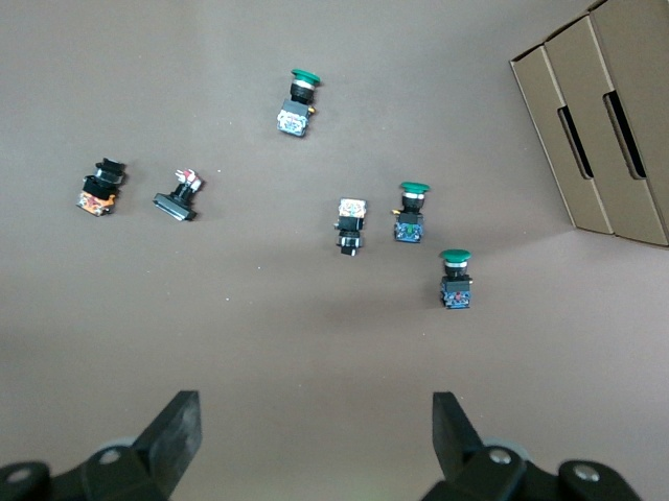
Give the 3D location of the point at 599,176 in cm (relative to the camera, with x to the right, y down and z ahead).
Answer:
(28.9, -8.3, 44.2)

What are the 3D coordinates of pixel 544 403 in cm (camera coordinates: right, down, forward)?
(31.2, 22.9, 60.6)

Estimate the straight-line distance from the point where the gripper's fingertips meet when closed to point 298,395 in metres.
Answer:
0.482

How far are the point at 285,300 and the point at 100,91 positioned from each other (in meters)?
0.379

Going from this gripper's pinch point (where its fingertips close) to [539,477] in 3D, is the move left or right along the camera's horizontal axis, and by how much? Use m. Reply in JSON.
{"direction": "right", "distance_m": 0.063}

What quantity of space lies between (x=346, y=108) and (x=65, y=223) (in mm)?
432

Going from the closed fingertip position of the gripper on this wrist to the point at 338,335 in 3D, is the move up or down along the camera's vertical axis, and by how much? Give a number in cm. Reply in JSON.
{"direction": "down", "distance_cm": 6.3}

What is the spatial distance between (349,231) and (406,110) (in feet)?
0.578

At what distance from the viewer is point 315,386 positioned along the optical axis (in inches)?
24.12

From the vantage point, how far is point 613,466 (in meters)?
0.622

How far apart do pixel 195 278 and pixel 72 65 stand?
328mm

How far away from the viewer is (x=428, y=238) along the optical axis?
564 mm

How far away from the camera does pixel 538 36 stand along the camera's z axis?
0.509 m

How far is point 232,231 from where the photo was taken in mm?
570

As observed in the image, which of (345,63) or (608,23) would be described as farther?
(345,63)

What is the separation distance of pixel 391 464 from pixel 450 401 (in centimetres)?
57.6

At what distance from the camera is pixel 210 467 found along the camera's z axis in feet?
2.118

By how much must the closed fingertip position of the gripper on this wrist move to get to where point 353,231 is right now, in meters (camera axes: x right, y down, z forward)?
(0.033, -0.088, 0.383)

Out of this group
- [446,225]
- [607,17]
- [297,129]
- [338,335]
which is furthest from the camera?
[338,335]

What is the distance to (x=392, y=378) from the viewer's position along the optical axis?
0.606m

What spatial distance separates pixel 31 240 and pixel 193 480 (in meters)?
0.448

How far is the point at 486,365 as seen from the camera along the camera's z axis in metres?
0.597

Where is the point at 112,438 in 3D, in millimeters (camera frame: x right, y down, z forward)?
(-360, 300, 642)

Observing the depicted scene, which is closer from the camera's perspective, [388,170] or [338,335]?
[388,170]

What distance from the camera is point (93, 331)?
607 mm

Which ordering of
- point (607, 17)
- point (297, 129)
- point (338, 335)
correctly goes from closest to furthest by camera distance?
point (607, 17)
point (297, 129)
point (338, 335)

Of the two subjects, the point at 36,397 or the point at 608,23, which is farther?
the point at 36,397
